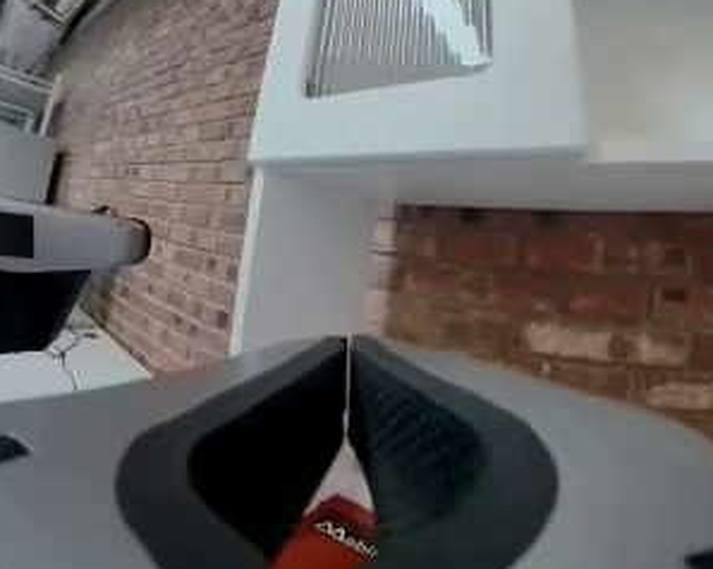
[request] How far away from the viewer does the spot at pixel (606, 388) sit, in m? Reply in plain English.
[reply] The camera sees the spot at pixel (606, 388) at a depth of 0.455 m.
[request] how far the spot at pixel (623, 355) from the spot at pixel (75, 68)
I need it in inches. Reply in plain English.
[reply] The distance separating the spot at pixel (623, 355) and the spot at pixel (75, 68) is roughly 123.7 in.
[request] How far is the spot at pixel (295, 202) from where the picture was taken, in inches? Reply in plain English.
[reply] The camera is separated from the spot at pixel (295, 202) by 15.5 in.
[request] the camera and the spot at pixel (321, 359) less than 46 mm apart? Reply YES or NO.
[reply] NO
